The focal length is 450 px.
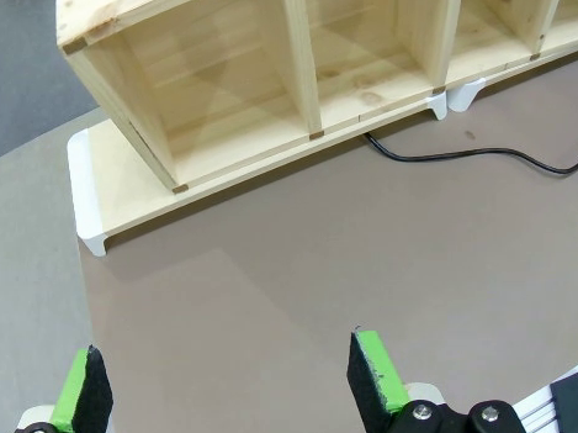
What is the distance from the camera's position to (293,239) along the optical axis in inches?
23.18

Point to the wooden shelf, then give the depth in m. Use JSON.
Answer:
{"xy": [349, 40], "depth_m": 0.622}

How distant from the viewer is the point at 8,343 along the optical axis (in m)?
1.386

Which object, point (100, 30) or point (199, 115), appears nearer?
point (100, 30)

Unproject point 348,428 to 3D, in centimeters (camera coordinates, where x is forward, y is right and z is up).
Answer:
(48.4, 7.4, -24.9)

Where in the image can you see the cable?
[468,153]

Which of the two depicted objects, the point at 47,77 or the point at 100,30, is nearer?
the point at 100,30

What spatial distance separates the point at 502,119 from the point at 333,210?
304 mm

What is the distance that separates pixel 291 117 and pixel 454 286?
30.4 cm

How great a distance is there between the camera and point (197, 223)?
2.022 feet

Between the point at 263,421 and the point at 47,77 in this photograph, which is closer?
the point at 263,421

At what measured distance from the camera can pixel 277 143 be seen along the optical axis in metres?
0.568

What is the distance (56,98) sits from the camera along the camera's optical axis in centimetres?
187.6

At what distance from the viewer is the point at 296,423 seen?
494 mm

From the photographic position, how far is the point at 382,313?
0.535 metres

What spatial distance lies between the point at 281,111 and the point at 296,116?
22 millimetres

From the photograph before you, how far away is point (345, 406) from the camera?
19.52 inches

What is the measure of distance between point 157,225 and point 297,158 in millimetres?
224

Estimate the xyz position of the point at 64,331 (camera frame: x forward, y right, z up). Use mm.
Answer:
(1387, -776, -403)
